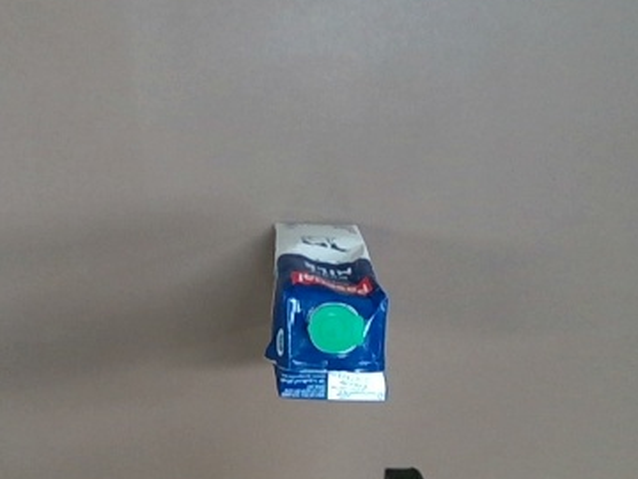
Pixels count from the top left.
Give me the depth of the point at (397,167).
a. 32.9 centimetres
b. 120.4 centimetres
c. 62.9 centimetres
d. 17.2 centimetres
c. 62.9 centimetres
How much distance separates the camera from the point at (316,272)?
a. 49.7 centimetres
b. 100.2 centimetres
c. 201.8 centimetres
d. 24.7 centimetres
a. 49.7 centimetres
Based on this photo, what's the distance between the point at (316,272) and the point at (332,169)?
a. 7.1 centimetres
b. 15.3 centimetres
b. 15.3 centimetres
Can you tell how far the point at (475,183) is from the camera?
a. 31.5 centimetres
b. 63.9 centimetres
b. 63.9 centimetres
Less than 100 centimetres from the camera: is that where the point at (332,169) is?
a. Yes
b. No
a. Yes
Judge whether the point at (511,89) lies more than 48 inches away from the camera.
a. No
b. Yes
a. No
